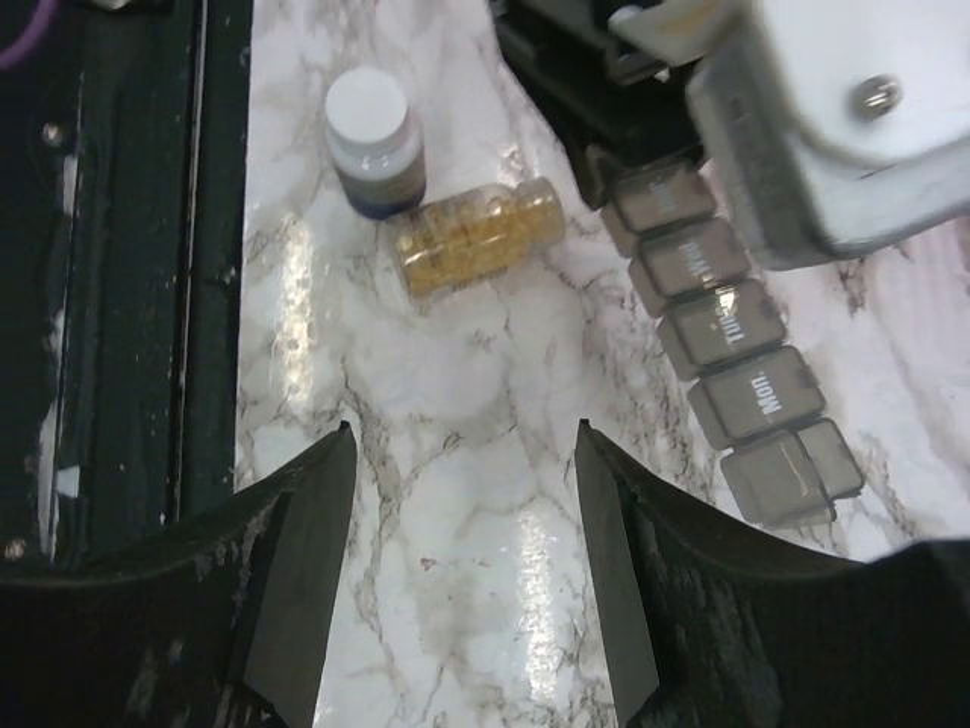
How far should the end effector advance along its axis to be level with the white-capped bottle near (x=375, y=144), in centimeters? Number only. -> 17.8
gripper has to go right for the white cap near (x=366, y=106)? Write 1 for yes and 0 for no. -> 0
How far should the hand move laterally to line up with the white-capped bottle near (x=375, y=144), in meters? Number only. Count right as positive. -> -0.046
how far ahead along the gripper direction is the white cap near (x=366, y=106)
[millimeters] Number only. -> 192
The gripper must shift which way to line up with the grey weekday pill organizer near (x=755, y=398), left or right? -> right
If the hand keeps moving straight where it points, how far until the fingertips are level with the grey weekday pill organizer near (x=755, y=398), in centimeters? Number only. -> 5.1
